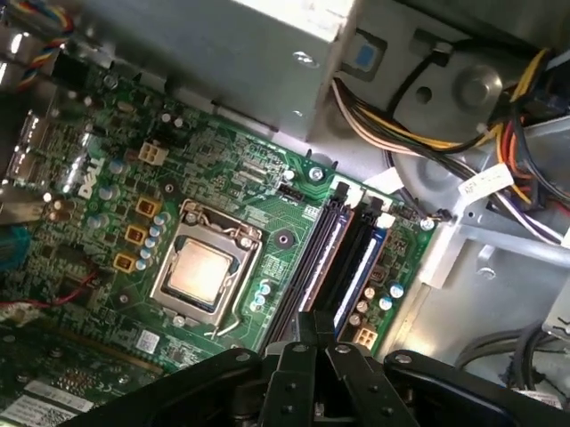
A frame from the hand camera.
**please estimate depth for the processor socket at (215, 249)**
about 21.0 cm

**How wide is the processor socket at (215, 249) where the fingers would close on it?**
about 5.0 cm

